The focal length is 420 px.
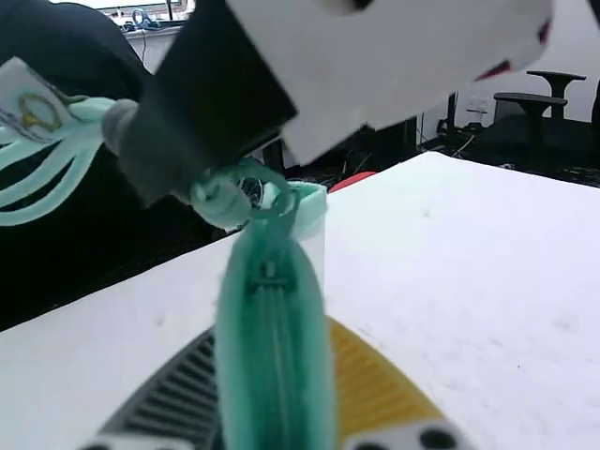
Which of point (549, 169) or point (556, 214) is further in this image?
point (549, 169)

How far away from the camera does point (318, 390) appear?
9.4cm

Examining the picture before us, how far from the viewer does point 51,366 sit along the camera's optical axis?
39.4 centimetres

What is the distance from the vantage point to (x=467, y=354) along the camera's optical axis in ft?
1.150

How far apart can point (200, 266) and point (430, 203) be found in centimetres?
33.6

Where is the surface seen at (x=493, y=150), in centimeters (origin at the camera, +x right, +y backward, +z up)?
(82.1, -181.1, 31.7)

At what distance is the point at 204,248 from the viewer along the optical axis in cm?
55.0

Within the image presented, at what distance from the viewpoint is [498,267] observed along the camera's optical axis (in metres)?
0.455

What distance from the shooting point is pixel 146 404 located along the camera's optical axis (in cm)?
8.5

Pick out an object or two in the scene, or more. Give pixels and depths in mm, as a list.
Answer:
- pouch (277,383): 94 mm

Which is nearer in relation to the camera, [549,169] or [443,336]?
[443,336]

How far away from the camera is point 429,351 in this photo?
0.360 metres

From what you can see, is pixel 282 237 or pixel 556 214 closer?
pixel 282 237

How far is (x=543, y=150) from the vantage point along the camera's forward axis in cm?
166.7

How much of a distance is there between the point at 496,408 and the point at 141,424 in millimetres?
293

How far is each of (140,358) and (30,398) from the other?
0.301 feet

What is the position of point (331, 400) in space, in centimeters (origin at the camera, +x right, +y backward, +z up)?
(0.7, -9.2, -3.8)

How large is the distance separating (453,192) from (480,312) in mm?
284
